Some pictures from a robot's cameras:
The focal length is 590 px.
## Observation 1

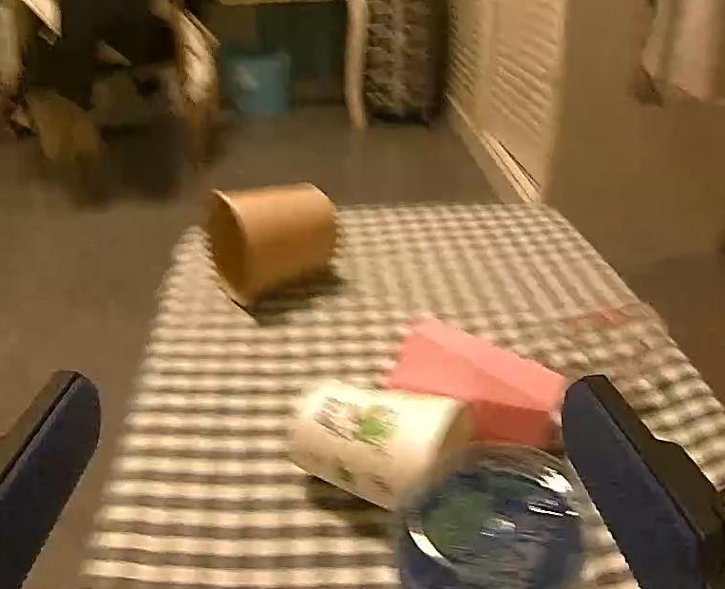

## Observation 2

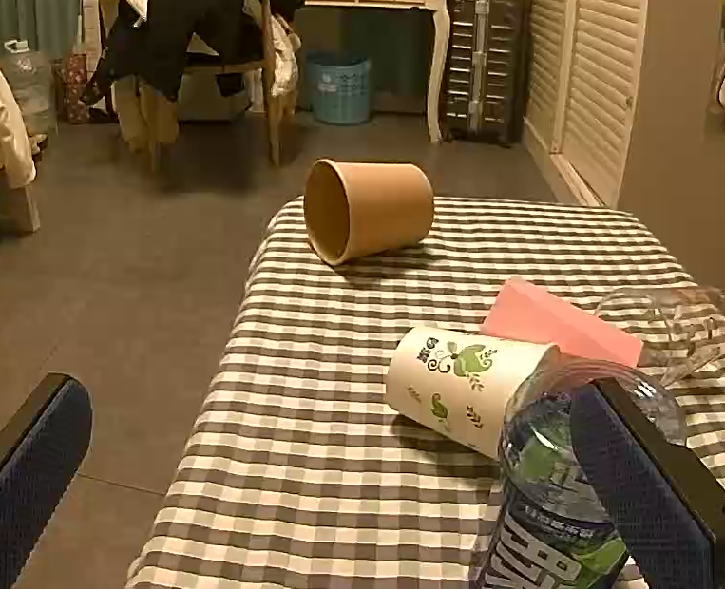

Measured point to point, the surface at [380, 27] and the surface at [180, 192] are 1.29 metres apart.
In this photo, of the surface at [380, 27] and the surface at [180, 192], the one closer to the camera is the surface at [180, 192].
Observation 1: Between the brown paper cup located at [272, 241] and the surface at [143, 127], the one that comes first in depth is the brown paper cup located at [272, 241].
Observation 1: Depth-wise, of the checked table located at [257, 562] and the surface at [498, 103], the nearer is the checked table located at [257, 562].
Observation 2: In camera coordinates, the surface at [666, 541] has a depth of 0.08 metres.
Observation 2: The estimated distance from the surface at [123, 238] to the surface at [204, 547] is 1.48 metres.
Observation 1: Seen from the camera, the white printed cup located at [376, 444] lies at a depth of 0.27 metres.
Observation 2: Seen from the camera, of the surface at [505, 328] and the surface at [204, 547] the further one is the surface at [505, 328].
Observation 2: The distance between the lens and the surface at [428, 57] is 2.51 metres.
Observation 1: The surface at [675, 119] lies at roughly 1.27 metres from the camera.
